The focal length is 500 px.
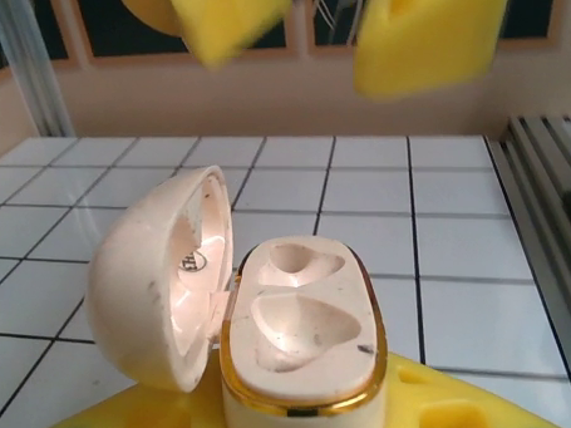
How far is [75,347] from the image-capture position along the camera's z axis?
0.41 m

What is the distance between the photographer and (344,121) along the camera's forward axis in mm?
751

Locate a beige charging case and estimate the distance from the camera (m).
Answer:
[299,330], 0.073 m

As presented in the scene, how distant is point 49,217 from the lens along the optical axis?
58.6cm

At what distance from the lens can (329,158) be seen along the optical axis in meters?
0.65

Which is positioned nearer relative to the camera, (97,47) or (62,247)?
(62,247)

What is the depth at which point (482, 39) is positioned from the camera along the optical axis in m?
0.11

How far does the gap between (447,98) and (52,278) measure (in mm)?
559

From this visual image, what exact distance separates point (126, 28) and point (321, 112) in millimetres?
320

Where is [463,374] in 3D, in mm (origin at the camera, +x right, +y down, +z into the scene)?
(127, 115, 354)

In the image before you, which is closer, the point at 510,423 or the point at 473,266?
the point at 510,423

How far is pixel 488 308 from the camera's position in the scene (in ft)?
1.33

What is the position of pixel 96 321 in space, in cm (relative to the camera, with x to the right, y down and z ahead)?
(-2.4, 1.3, 6.2)

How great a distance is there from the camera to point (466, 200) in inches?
21.16

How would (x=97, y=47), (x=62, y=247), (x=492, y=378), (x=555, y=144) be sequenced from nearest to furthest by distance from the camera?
(x=492, y=378), (x=62, y=247), (x=555, y=144), (x=97, y=47)

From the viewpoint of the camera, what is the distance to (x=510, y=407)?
0.07 meters

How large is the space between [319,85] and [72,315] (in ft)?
1.53

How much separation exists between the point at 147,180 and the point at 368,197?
0.933 ft
